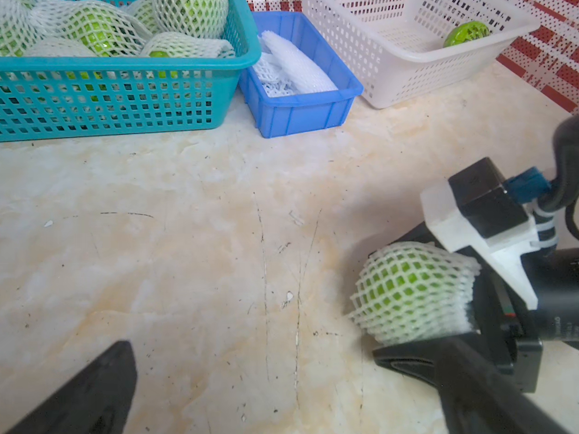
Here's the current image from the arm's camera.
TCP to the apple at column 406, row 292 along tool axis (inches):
4.2
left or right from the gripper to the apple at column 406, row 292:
right
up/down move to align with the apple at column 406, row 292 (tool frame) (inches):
down: 3.3
